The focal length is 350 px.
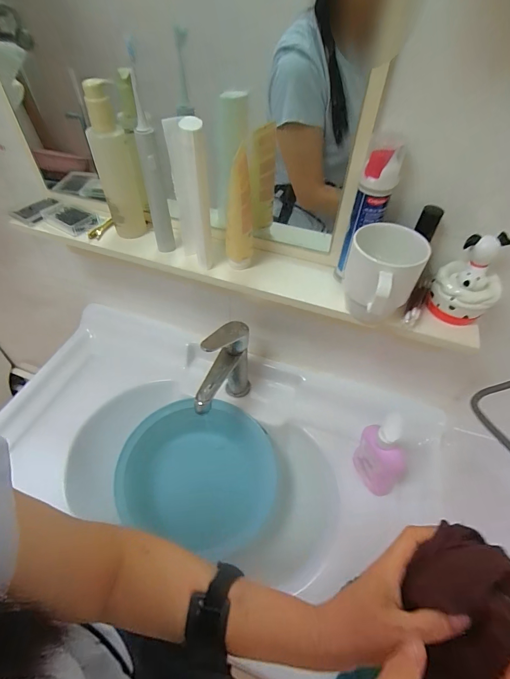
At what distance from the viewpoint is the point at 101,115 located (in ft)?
1.397

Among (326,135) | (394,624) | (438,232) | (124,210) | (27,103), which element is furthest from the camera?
(27,103)

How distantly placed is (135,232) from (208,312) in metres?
0.227

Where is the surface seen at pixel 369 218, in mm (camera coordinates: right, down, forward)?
(135, -143, 408)

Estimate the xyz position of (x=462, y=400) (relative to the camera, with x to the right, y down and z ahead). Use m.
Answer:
(0.365, 0.108, 0.608)

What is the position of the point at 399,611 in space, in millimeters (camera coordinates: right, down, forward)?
(117, 219, 278)

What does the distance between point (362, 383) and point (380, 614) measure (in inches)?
16.75

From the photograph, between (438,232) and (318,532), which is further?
(318,532)

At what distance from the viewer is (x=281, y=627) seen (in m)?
0.288

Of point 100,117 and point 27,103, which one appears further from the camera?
point 27,103

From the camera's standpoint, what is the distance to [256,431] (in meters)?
0.687

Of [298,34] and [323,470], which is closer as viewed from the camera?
[323,470]

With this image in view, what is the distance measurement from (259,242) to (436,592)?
1.455 feet

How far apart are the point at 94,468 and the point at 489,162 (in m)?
0.864

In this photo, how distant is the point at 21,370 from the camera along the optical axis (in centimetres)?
142.7

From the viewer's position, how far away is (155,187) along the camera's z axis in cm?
46.2

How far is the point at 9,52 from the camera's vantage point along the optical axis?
704 millimetres

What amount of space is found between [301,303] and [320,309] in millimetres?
26

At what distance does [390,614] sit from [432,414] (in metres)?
0.422

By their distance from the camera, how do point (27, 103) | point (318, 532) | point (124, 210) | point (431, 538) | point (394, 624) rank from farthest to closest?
point (27, 103), point (318, 532), point (124, 210), point (431, 538), point (394, 624)

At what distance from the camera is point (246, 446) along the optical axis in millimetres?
679

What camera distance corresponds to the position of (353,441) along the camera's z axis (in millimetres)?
647

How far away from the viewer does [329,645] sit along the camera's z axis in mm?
274
